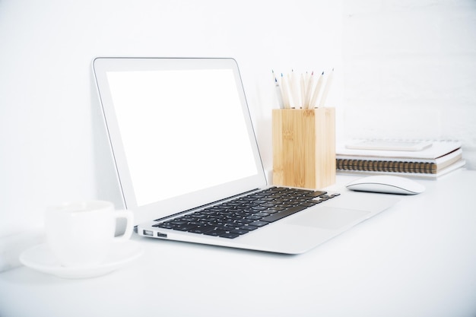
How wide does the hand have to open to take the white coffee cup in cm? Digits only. 8.8
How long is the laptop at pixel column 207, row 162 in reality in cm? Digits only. 35.7
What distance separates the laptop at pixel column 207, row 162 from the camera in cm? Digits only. 107.9
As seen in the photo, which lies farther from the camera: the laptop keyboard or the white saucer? laptop keyboard
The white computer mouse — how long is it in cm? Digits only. 10.8
